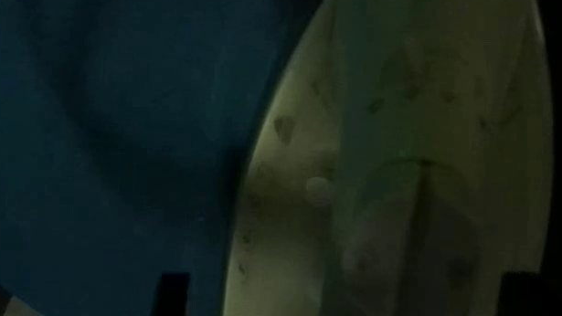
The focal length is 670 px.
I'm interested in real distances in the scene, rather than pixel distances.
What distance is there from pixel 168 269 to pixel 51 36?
0.106 metres

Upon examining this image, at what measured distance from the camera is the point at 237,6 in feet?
0.794

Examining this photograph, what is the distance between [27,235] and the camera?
288 mm

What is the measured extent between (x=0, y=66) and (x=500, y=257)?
7.94 inches

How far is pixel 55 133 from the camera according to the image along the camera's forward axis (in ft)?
0.884

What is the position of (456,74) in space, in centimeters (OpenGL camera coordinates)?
(3.8, 1.8, -15.4)

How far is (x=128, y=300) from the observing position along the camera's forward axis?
0.290 metres

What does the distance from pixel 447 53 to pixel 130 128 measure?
0.477 feet

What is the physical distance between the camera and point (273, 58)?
0.244 metres

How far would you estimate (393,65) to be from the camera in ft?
0.512

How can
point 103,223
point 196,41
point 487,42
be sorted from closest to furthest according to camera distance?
point 487,42, point 196,41, point 103,223

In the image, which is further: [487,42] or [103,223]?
[103,223]

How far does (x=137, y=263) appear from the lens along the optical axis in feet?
0.928

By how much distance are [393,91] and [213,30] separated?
0.355 feet

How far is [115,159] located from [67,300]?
0.251ft

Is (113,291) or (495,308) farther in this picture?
(113,291)

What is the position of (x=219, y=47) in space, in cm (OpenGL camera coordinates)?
(-2.3, 4.0, -24.7)

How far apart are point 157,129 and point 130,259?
0.062m

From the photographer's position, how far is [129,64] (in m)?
0.255

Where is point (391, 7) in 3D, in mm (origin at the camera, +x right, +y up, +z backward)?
(25, 34, -158)

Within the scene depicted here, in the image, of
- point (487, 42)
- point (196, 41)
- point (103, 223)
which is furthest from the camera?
point (103, 223)

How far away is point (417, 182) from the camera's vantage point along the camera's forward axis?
0.480 ft

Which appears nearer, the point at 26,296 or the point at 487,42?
the point at 487,42
